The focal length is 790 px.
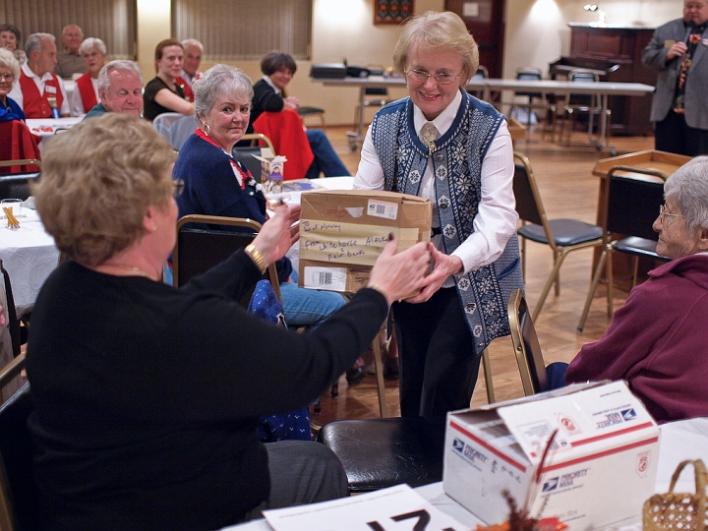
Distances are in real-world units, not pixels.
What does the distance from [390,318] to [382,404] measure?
2.43ft

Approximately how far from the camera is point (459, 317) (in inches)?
80.8

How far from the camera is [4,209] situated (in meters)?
3.06

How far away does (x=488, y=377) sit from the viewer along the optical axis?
2.86 m

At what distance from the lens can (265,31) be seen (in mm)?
11789

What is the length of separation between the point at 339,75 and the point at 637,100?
4583 millimetres

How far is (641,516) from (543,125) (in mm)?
11572

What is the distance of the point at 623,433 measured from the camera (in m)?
1.17

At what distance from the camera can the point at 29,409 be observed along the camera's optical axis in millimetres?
1412

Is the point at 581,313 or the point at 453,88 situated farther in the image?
the point at 581,313

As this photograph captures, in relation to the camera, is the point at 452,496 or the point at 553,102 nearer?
the point at 452,496

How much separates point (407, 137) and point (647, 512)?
3.85 feet

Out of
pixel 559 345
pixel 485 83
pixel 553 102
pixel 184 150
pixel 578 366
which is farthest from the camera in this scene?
pixel 553 102

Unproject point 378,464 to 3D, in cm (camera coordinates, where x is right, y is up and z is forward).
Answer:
(6, -47, 187)

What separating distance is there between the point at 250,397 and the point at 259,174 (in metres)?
3.24

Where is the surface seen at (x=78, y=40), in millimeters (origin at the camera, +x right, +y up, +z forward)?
(-3221, 2624, 9250)

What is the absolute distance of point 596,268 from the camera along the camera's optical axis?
4574mm

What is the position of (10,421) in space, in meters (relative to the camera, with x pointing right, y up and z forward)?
(-0.59, -0.27, 1.37)

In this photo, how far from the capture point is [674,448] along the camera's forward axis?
148 centimetres

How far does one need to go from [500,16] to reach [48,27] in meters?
7.04

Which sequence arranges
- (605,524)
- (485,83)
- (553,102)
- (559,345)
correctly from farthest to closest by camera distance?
(553,102)
(485,83)
(559,345)
(605,524)

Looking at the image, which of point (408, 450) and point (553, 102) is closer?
point (408, 450)

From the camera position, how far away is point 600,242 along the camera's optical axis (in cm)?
422
